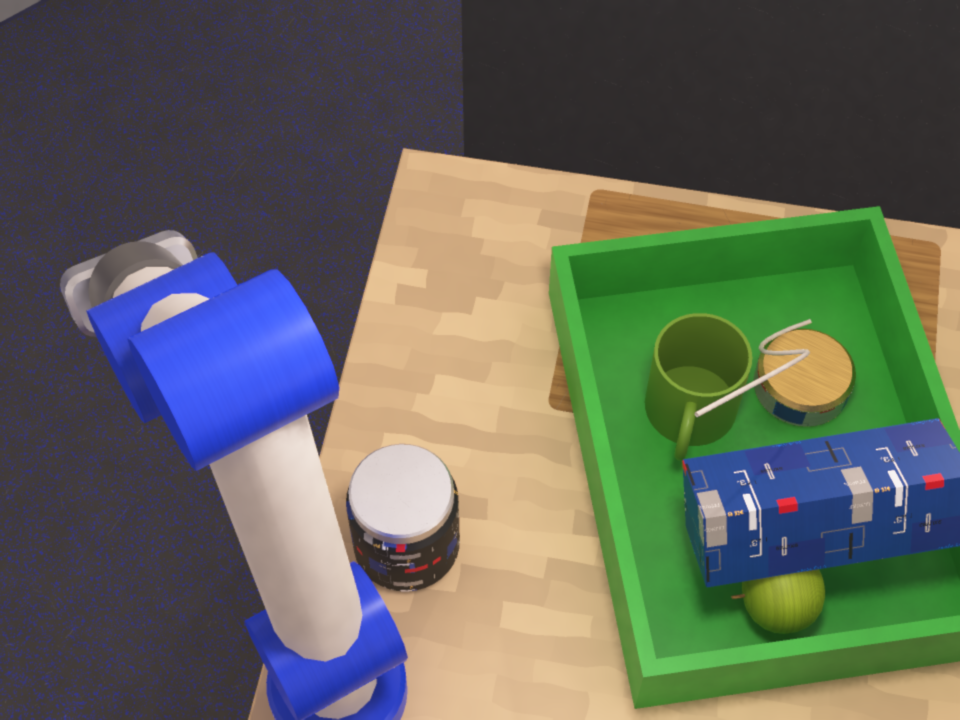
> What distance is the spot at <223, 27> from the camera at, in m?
2.74 m.
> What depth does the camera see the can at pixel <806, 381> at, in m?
1.30 m.
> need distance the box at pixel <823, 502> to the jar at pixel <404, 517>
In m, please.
0.32 m.
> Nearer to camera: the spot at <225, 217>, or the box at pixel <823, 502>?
The box at pixel <823, 502>.
